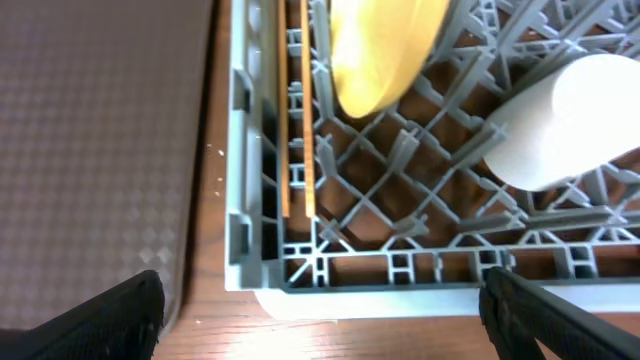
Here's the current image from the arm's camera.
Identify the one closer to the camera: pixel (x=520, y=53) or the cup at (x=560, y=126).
the cup at (x=560, y=126)
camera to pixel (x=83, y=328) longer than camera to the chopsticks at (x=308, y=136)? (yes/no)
no
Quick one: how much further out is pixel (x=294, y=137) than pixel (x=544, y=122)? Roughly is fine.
0.11 meters
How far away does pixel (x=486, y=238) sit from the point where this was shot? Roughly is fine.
0.26 meters
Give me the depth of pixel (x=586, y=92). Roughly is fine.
0.18 meters
